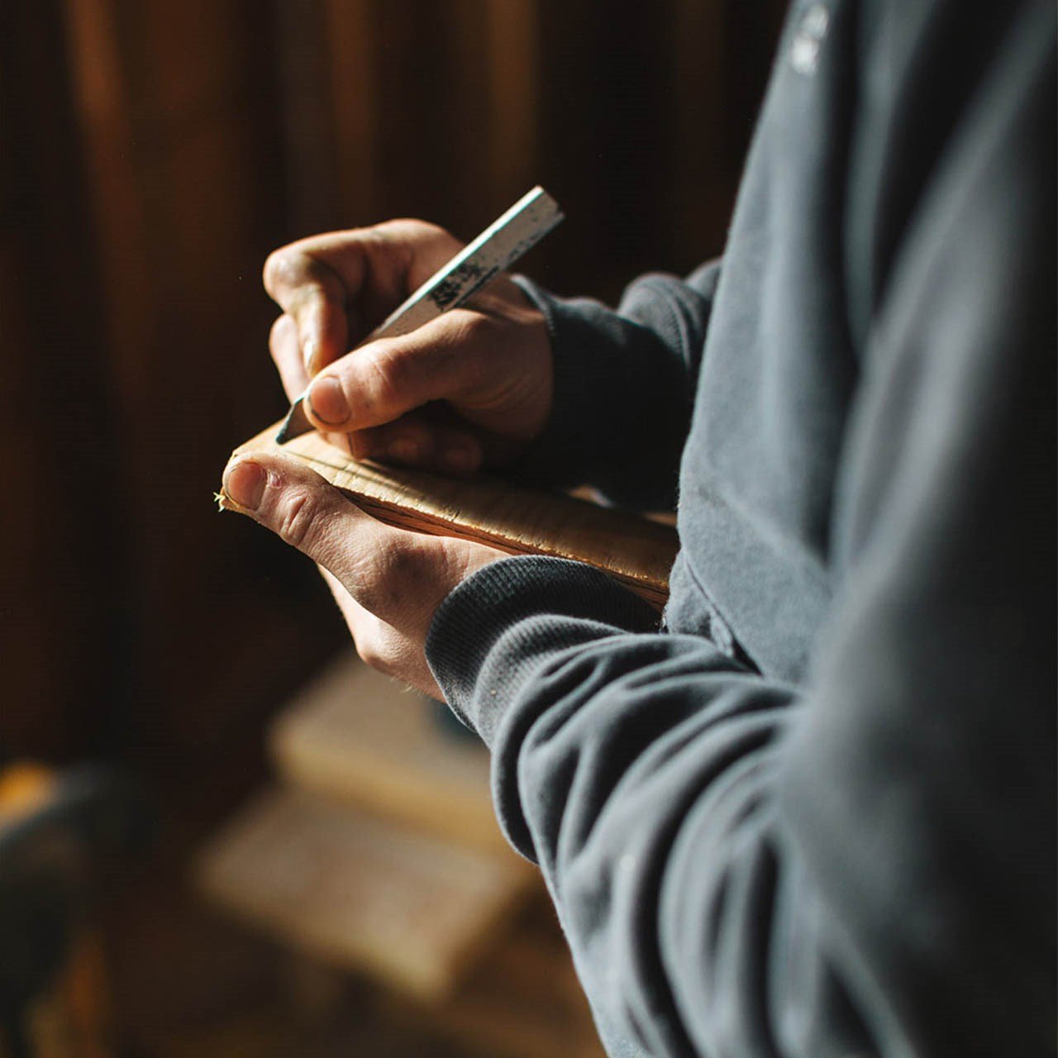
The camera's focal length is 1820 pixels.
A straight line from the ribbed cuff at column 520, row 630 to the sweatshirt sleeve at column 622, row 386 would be 25 cm long.
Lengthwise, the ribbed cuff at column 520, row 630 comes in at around 8 cm.
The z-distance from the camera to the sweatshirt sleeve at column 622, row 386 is 92 cm.
